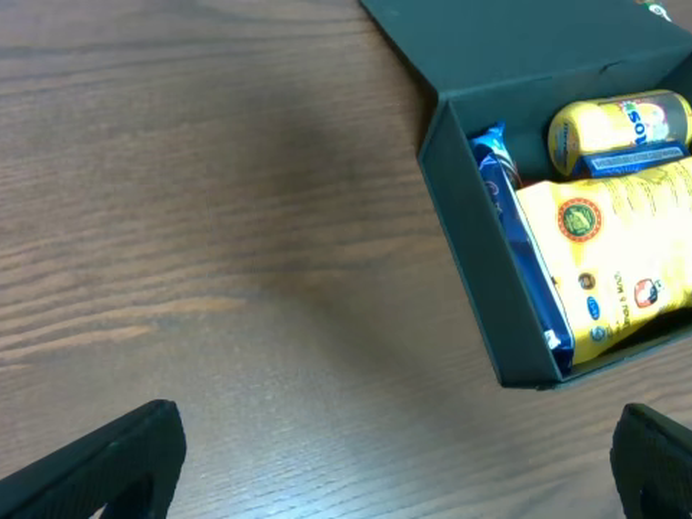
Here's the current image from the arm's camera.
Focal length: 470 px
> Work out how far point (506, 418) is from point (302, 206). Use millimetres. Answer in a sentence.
The distance of point (506, 418) from point (302, 206) is about 207 millimetres.
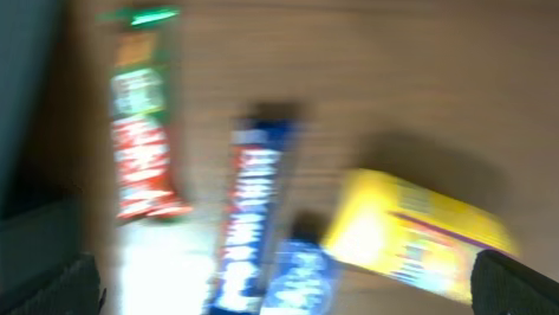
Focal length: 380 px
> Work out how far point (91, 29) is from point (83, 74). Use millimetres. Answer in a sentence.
The distance of point (91, 29) from point (83, 74) is about 31 millimetres.
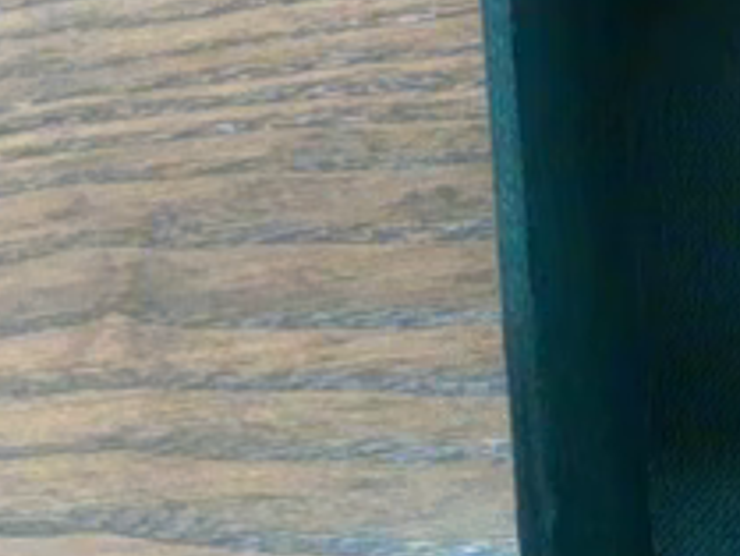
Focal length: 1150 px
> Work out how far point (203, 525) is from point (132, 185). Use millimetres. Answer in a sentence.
The distance of point (203, 525) from point (132, 185) is about 54 millimetres.
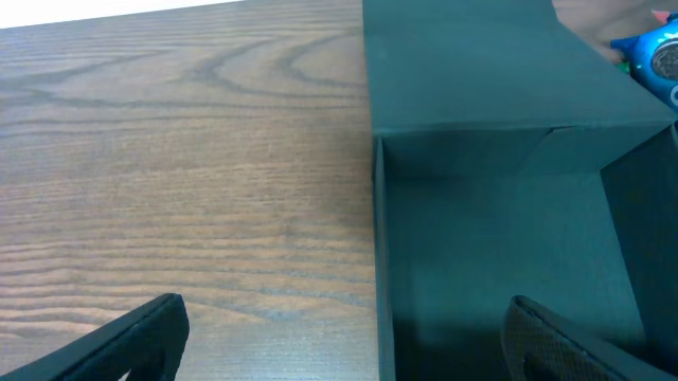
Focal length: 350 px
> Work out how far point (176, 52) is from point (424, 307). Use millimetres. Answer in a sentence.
The distance of point (176, 52) from point (424, 307) is about 364 millimetres.
